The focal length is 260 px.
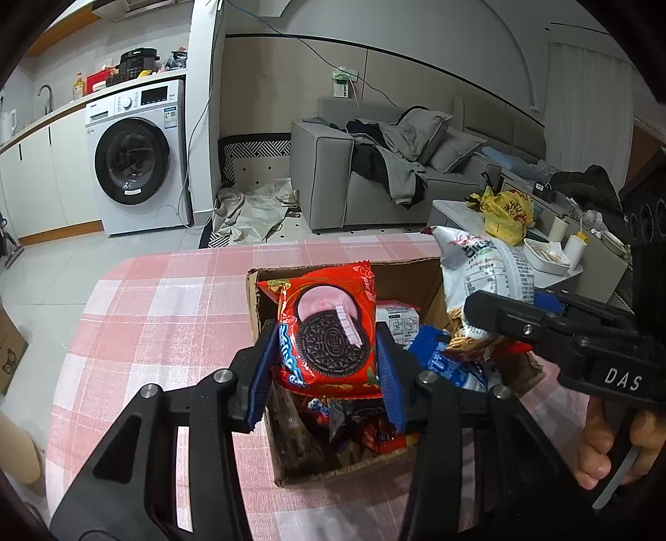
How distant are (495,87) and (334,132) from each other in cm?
290.0

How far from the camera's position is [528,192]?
4.695ft

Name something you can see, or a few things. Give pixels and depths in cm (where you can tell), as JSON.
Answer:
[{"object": "pink checked tablecloth", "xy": [167, 300], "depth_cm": 36.7}, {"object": "red Oreo packet", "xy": [333, 329], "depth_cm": 11.1}, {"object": "yellow bag", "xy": [508, 212]}]

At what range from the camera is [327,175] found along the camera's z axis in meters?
1.580

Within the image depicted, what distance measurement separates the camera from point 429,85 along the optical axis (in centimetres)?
225.3

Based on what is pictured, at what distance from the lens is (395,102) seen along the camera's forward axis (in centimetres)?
230.8

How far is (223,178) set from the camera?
223.3cm

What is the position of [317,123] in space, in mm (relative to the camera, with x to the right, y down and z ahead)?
(-78, -1216, 2036)

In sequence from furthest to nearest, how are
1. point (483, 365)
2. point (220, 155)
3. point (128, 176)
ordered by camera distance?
point (220, 155) > point (128, 176) > point (483, 365)

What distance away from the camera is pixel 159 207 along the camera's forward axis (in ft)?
5.110

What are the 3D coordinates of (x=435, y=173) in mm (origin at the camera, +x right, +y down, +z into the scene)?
(989, -796, 2092)

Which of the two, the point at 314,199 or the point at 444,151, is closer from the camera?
the point at 314,199

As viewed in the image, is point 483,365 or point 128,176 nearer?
point 483,365

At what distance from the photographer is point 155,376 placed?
0.835 ft

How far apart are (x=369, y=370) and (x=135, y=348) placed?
35.1 centimetres

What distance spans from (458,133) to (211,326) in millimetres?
2782

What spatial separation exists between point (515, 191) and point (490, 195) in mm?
323

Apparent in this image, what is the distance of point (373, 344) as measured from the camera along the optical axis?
0.352 feet
